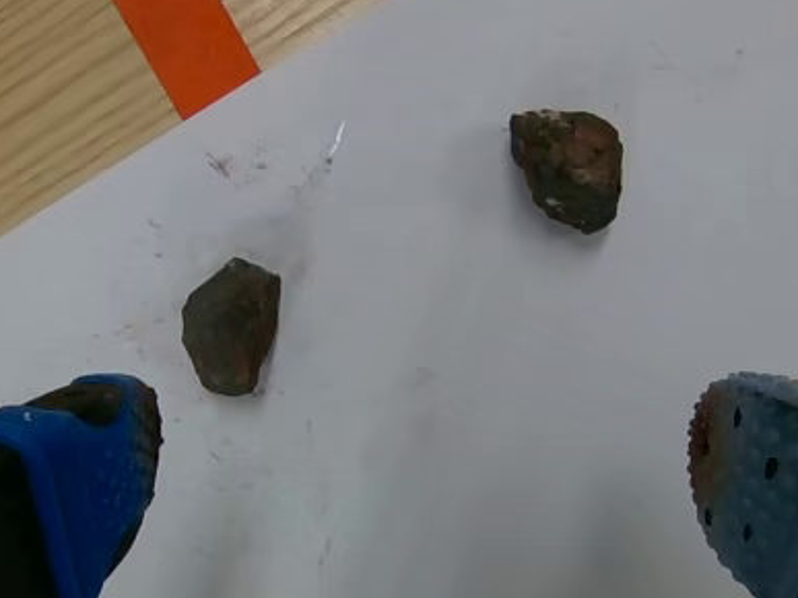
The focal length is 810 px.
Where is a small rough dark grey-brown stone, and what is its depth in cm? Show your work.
Position in the image: (229, 316)
Endpoints: (204, 386), (251, 265)
Apparent size = sqrt((251 - 204)**2 + (386 - 265)**2) = 130 px
Actual size ~ 2.8 cm
Depth = focal length * actual size / apparent size = 810 * 2.8 / 130 = 17.4 cm
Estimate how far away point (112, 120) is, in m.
0.17
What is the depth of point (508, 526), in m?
0.19
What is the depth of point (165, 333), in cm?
18.3
